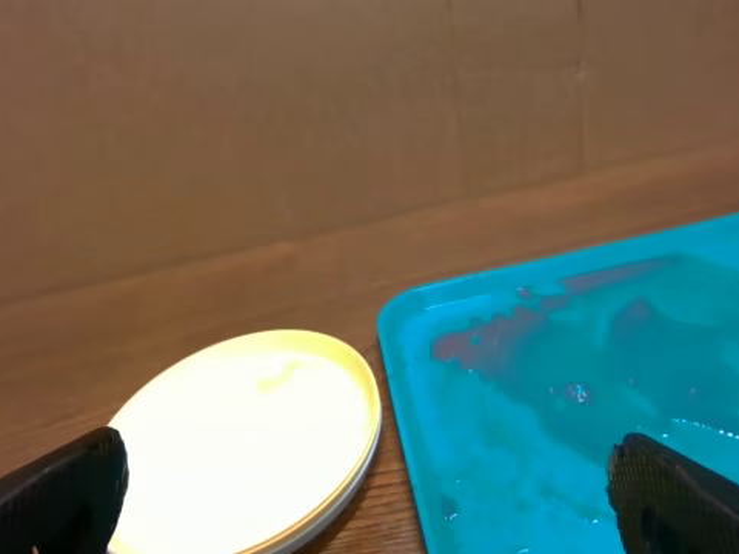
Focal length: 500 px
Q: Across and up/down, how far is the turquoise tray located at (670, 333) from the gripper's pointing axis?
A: 20.8 cm right and 11.3 cm down
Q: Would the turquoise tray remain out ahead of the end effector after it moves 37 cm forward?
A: no
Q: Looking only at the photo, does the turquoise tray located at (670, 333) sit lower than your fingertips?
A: no
